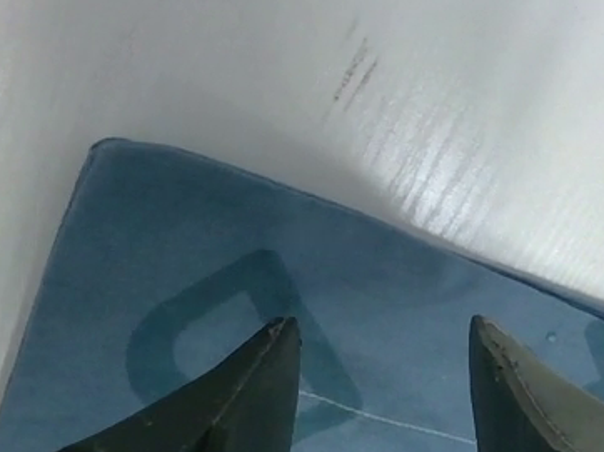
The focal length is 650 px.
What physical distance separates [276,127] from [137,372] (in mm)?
67

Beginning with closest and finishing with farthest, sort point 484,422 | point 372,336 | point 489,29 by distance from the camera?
point 484,422, point 489,29, point 372,336

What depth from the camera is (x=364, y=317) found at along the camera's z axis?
0.537 ft

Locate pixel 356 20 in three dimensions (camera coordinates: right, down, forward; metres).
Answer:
(0.012, -0.043, 0.139)

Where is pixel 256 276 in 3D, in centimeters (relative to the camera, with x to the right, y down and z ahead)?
(-1.0, 1.2, 15.5)

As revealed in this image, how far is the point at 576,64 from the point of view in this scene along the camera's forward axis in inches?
5.90

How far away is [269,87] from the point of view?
0.463ft

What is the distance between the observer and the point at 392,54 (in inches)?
5.61

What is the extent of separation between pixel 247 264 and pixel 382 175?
3.8cm

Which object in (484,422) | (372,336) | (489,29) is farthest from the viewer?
(372,336)

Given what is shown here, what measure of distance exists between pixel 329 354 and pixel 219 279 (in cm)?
3.5

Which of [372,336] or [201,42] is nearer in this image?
[201,42]

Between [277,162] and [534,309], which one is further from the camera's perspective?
[534,309]

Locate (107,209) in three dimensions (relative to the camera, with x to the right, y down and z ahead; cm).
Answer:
(-4.1, -0.3, 14.4)

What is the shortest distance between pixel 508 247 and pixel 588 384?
2.23 inches

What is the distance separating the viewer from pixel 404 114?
0.484 ft

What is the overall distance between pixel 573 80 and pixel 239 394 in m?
0.109

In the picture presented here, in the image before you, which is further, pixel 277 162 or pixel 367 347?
pixel 367 347

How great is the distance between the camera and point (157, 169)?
0.467 ft

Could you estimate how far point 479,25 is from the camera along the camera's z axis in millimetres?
143

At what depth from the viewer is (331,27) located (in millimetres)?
139

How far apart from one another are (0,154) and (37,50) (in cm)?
2.2

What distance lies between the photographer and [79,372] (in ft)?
0.513
